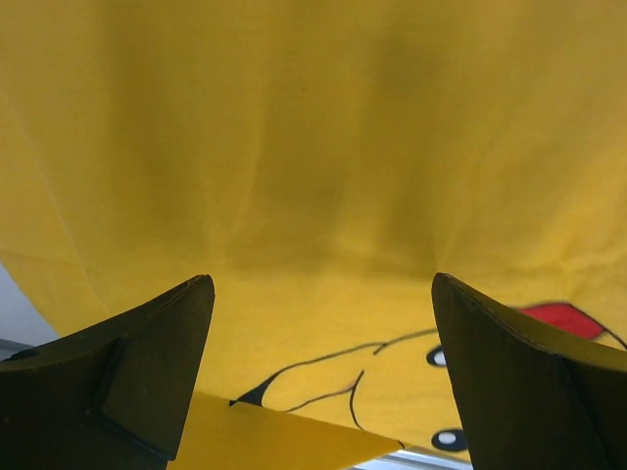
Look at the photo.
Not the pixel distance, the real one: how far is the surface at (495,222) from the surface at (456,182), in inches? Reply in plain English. Straight-line distance, the surface at (495,222) to the surface at (456,182): 0.9 inches.
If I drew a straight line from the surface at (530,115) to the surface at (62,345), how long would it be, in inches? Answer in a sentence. The surface at (530,115) and the surface at (62,345) are 5.4 inches apart.
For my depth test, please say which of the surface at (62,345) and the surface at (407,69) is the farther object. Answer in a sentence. Ranking the surface at (62,345) and the surface at (407,69) by depth, the farther comes out as the surface at (407,69).
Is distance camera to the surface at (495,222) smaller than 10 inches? Yes
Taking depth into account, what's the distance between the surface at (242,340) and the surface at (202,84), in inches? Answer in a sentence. The surface at (242,340) and the surface at (202,84) are 5.0 inches apart.
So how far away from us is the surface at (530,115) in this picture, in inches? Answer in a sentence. The distance between the lens and the surface at (530,115) is 4.5 inches.
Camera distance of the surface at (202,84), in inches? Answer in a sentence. The distance between the camera and the surface at (202,84) comes out to 4.6 inches.
